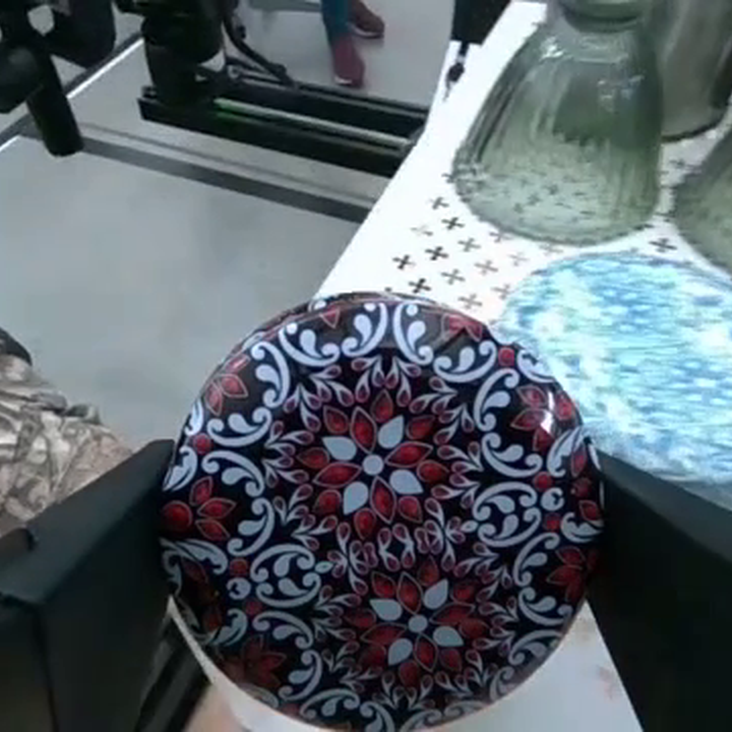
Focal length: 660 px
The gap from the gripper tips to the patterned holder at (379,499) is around 2 cm.
